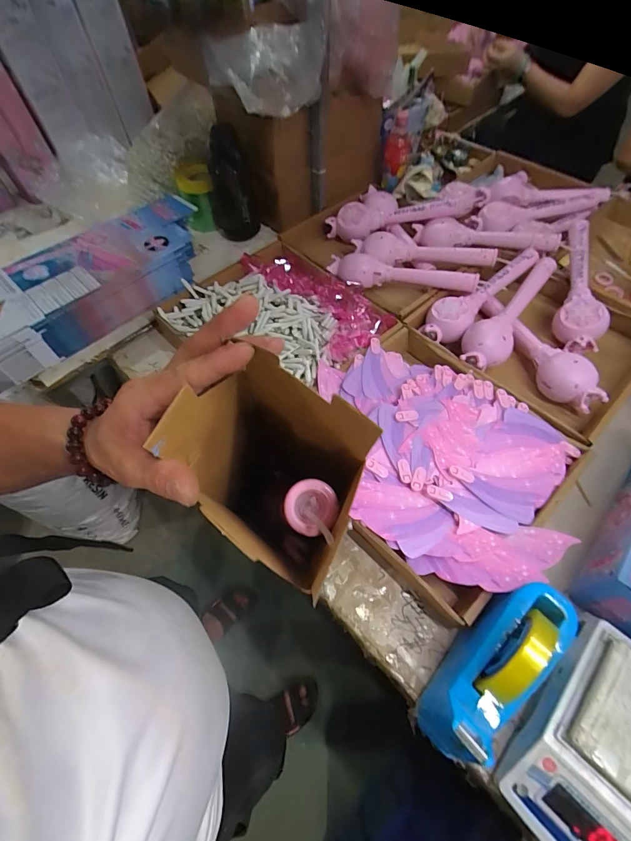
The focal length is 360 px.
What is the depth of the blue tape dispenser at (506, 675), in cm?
40.3
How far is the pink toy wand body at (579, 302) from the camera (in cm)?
75.3
